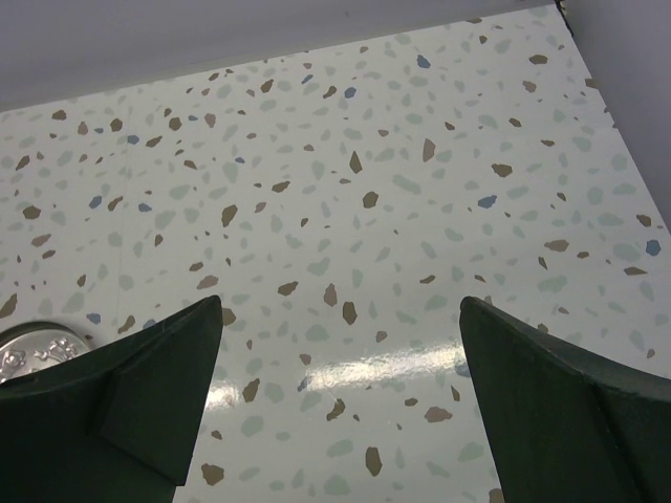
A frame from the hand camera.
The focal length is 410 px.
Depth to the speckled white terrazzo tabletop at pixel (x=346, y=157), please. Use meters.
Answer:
0.42 meters
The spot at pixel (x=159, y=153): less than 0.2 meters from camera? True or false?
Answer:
false
